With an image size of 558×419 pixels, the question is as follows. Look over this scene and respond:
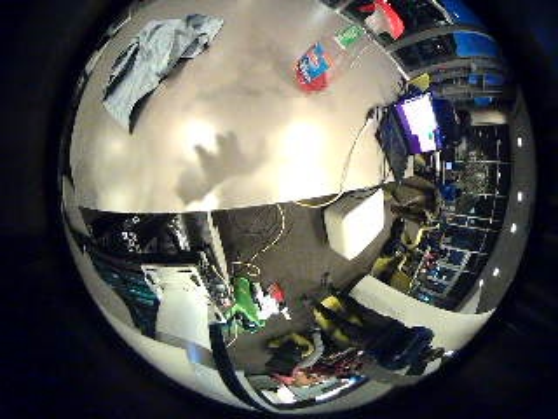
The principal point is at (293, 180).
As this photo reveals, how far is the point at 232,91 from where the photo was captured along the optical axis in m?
0.23

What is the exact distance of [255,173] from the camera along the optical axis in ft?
0.86

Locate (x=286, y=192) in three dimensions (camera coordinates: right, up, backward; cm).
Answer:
(-2.4, -4.0, -29.5)

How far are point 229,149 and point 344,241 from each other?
45.18 inches

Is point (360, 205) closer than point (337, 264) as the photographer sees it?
Yes

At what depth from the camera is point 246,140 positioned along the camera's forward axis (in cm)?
25.1

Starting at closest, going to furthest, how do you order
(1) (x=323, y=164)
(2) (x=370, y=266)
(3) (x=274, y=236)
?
(1) (x=323, y=164) → (3) (x=274, y=236) → (2) (x=370, y=266)

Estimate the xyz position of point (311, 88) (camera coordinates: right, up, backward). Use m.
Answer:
(0.033, 0.209, -0.279)

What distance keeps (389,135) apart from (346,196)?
2.758 ft

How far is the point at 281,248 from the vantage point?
1.08m

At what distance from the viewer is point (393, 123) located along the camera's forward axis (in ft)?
1.74

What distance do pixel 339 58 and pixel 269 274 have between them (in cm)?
147.3

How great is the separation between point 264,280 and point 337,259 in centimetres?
92.9

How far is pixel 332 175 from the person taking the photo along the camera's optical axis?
14.06 inches

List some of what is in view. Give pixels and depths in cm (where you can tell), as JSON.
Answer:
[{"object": "white box", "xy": [356, 224], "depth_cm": 102.4}, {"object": "floor", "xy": [300, 301]}, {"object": "lit screen", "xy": [419, 119]}]

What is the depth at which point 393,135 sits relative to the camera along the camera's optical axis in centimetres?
52.5

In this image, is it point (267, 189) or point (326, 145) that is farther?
point (326, 145)

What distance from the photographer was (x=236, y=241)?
0.88m
